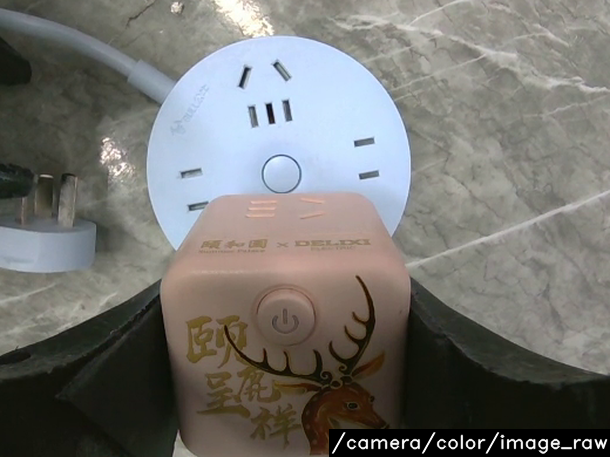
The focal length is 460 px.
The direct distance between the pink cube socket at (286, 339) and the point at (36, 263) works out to 114 millimetres.
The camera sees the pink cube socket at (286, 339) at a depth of 103 millimetres.
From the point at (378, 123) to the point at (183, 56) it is 86 millimetres.
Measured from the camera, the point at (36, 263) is 168 millimetres away.
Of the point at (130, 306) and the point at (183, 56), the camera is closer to the point at (130, 306).
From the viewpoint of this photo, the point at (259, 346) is 105 millimetres away.
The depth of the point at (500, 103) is 204 millimetres.
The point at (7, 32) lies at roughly 182 millimetres from the camera.
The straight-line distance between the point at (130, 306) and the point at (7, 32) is 146 millimetres.
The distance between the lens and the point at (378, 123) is 171 millimetres.
